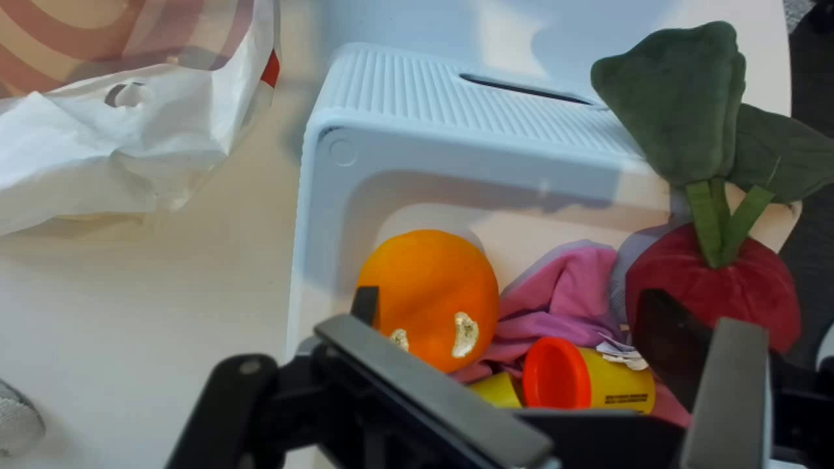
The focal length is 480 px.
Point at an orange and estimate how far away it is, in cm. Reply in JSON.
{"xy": [427, 268], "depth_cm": 25.8}
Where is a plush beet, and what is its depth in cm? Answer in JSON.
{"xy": [745, 292], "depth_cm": 22.0}
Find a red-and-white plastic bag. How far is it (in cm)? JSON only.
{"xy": [137, 77], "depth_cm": 28.0}
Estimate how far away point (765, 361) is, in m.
0.103
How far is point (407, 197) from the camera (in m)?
0.253
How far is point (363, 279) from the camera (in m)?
0.271
